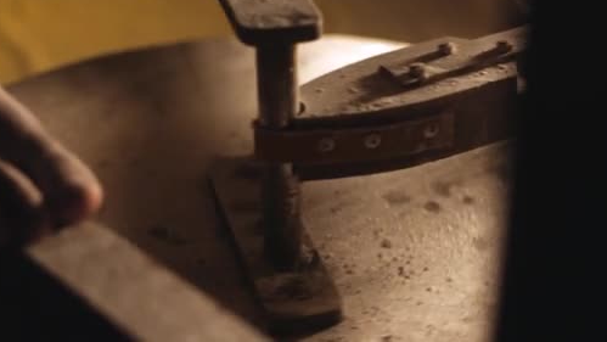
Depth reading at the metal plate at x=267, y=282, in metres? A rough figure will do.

From the lens, the metal plate at x=267, y=282 is about 1.04 metres away.

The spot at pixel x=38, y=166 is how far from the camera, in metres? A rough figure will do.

From where the picture was taken, the spot at pixel x=38, y=166 is about 0.85 metres away.

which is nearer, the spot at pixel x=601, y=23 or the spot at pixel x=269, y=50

The spot at pixel x=601, y=23 and the spot at pixel x=269, y=50 differ in depth, and the closer of them is the spot at pixel x=601, y=23.

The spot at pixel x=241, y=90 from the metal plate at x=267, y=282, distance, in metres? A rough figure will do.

The distance of the spot at pixel x=241, y=90 from the metal plate at x=267, y=282 is about 0.27 metres.

